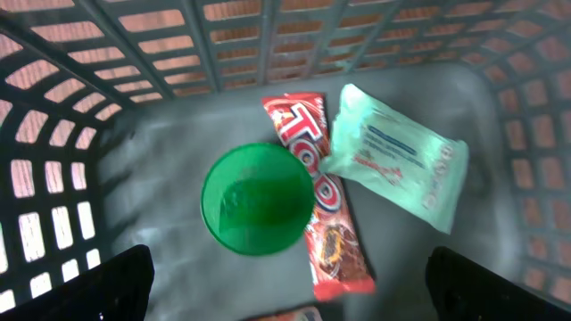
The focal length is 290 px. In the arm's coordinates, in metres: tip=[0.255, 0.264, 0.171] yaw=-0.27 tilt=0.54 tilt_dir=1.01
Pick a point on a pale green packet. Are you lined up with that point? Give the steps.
Pale green packet: pixel (391, 155)
Going straight down, the gripper lands at: (265, 228)
Offset right in the image ~ 0.107 m
Offset up in the image ~ 0.047 m
Image right, in the arm's axes = (cos(yaw), sin(yaw)) = (cos(-0.27), sin(-0.27)) = (0.964, -0.267)
Image up, in the arm's axes = (-sin(yaw), cos(yaw)) = (0.267, 0.964)
Move = offset right * image right + offset up * image up = 0.107 * (0.964, -0.267) + 0.047 * (0.267, 0.964) = (0.116, 0.017) m
New position = tip + move = (0.255, 0.264) + (0.116, 0.017) = (0.371, 0.281) m
Distance to move = sqrt(0.116**2 + 0.017**2) = 0.117 m
Lined up (within 0.02 m)? 0.117 >= 0.02, so no
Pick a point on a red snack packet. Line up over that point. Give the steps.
Red snack packet: pixel (340, 273)
Going straight down, the gripper lands at: (265, 228)
Offset right in the image ~ 0.070 m
Offset up in the image ~ -0.051 m
Image right, in the arm's axes = (cos(yaw), sin(yaw)) = (cos(-0.27), sin(-0.27)) = (0.964, -0.267)
Image up, in the arm's axes = (-sin(yaw), cos(yaw)) = (0.267, 0.964)
Move = offset right * image right + offset up * image up = 0.070 * (0.964, -0.267) + (-0.051) * (0.267, 0.964) = (0.054, -0.068) m
New position = tip + move = (0.255, 0.264) + (0.054, -0.068) = (0.309, 0.196) m
Distance to move = sqrt(0.054**2 + (-0.068)**2) = 0.087 m
Lined up before the move (within 0.02 m)? 0.087 >= 0.02, so no
